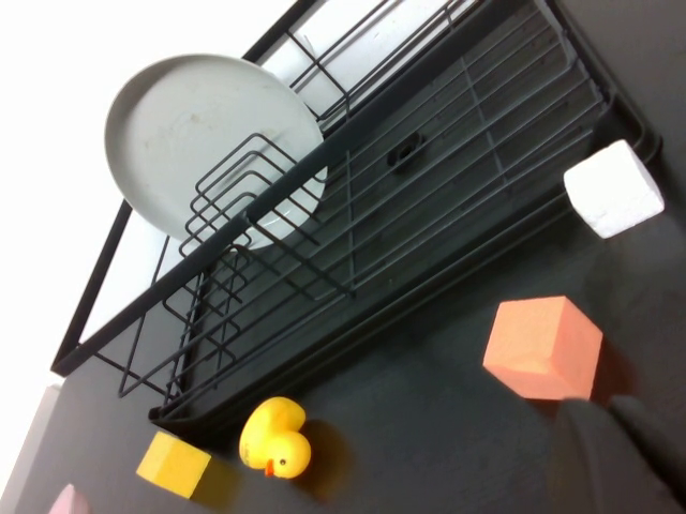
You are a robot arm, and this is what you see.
<question>Is the orange block's width bigger than 100 millimetres?</question>
<answer>No</answer>
<question>What distance is the orange block from the camera at in millimeters?</question>
<answer>311 millimetres</answer>
